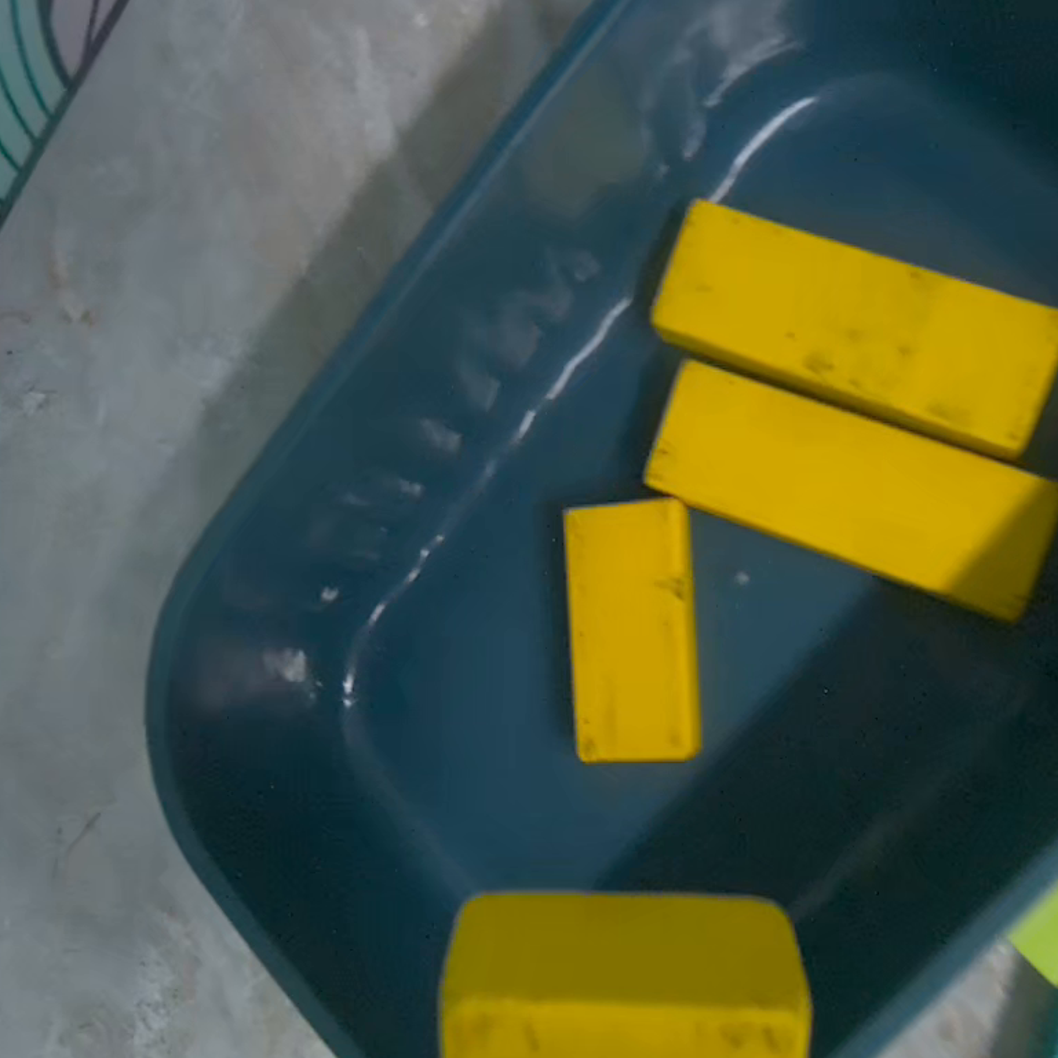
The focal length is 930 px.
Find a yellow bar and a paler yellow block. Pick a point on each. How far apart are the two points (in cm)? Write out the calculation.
Yellow bar: pixel (623, 542), depth ≈ 22.1 cm
Paler yellow block: pixel (898, 340), depth ≈ 20.9 cm
Difference across the image ≈ 7.4 cm
Depth difference = 22.1 − 20.9 = 1.2 cm
Straight-line distance = √(difference across the image² + depth difference²) = √(7.4² + 1.2²) = 7.5 cm
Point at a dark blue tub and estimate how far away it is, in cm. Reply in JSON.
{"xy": [916, 48], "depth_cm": 20.8}
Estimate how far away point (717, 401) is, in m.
0.218
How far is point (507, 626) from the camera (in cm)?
24.6
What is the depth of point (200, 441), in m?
0.276
